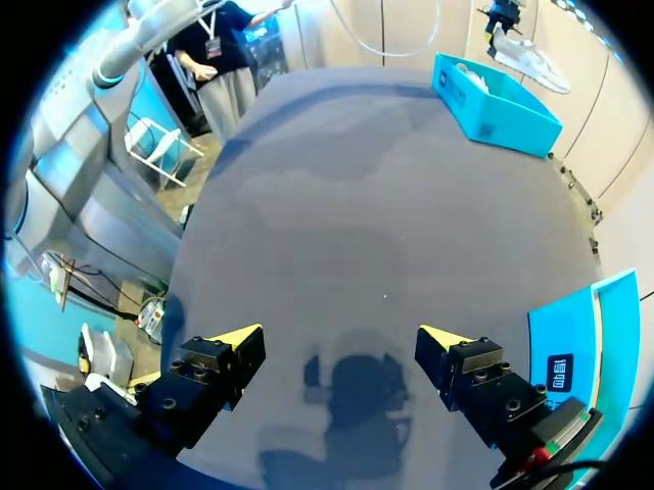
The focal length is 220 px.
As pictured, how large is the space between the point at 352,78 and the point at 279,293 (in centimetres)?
77.4

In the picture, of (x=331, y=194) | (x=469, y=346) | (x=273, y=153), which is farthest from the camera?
(x=273, y=153)

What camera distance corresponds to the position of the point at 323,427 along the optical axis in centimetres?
21.5

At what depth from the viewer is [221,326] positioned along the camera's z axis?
0.930ft

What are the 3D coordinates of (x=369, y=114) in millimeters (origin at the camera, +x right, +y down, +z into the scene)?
(71, -350, 470)

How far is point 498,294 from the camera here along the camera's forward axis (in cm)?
26.4

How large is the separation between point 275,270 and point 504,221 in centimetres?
41.1

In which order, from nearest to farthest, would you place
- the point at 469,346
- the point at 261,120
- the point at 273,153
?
1. the point at 469,346
2. the point at 273,153
3. the point at 261,120

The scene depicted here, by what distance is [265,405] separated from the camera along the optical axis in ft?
0.756

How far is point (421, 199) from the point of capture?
34.5cm

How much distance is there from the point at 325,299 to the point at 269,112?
22.78 inches

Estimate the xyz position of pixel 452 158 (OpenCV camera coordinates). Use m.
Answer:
(0.234, -0.196, 0.384)

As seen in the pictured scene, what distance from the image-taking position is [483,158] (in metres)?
0.381

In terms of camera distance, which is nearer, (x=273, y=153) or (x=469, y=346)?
(x=469, y=346)

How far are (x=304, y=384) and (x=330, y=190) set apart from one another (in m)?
0.312

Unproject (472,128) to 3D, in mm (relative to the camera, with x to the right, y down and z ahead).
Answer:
(312, -294, 382)

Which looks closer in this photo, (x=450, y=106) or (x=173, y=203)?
(x=450, y=106)

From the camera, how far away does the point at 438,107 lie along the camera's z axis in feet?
1.573

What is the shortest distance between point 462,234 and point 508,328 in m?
0.172

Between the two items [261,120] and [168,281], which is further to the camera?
[168,281]

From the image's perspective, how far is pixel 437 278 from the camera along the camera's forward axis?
28.7cm

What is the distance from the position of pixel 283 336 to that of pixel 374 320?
0.126 meters

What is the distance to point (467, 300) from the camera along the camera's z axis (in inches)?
10.54
